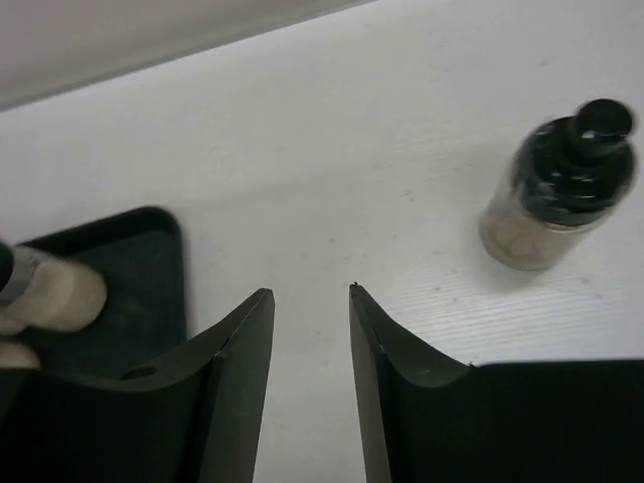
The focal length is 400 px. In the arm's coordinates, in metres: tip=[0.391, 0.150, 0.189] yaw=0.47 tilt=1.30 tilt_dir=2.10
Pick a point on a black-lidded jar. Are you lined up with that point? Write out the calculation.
Black-lidded jar: pixel (571, 173)
Where the gripper would land if lowered vertically: (368, 357)
Error right in the picture ≈ 0.123 m
Error up in the picture ≈ 0.069 m
Picture right, in the arm's axes = (cos(yaw), sin(yaw)) = (cos(0.47), sin(0.47)) = (0.892, 0.453)
Picture up, in the arm's axes = (-sin(yaw), cos(yaw)) = (-0.453, 0.892)
Move = error right · picture right + error up · picture up = 0.123 · (0.892, 0.453) + 0.069 · (-0.453, 0.892) = (0.078, 0.117) m
New position = tip + move = (0.391, 0.150) + (0.078, 0.117) = (0.469, 0.267) m
Length of the move = √(0.078² + 0.117²) = 0.141 m
Lined up (within 0.02 m)? 0.141 ≥ 0.02, so no
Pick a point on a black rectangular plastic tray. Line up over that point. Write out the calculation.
Black rectangular plastic tray: pixel (133, 247)
Where the gripper would land if lowered vertically: (368, 357)
Error right in the picture ≈ -0.218 m
Error up in the picture ≈ 0.112 m
Picture right, in the arm's axes = (cos(yaw), sin(yaw)) = (cos(0.47), sin(0.47)) = (0.892, 0.453)
Picture up, in the arm's axes = (-sin(yaw), cos(yaw)) = (-0.453, 0.892)
Move = error right · picture right + error up · picture up = -0.218 · (0.892, 0.453) + 0.112 · (-0.453, 0.892) = (-0.245, 0.001) m
New position = tip + move = (0.391, 0.150) + (-0.245, 0.001) = (0.146, 0.151) m
Length of the move = √((-0.245)² + 0.001²) = 0.245 m
Lined up before the move (within 0.02 m)? 0.245 ≥ 0.02, so no
